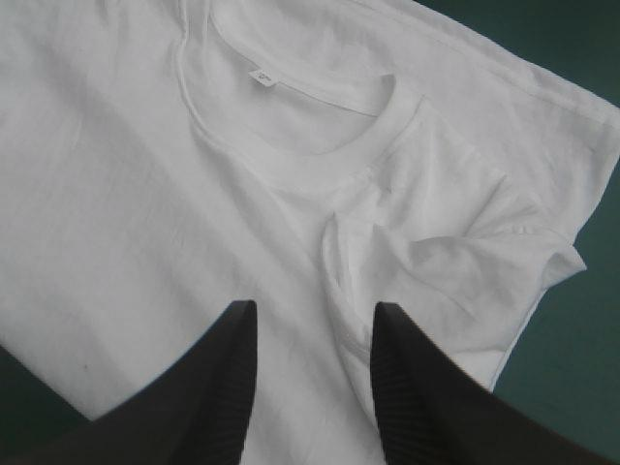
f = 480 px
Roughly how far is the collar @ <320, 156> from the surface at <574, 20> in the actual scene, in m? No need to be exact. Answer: 0.19 m.
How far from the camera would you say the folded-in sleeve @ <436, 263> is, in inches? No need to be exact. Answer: 11 in.
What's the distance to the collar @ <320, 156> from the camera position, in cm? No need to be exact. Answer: 31 cm.
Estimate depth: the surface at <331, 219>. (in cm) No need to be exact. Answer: 29 cm.
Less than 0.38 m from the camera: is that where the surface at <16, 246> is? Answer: Yes.
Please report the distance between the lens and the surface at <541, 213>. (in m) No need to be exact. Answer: 0.28 m.
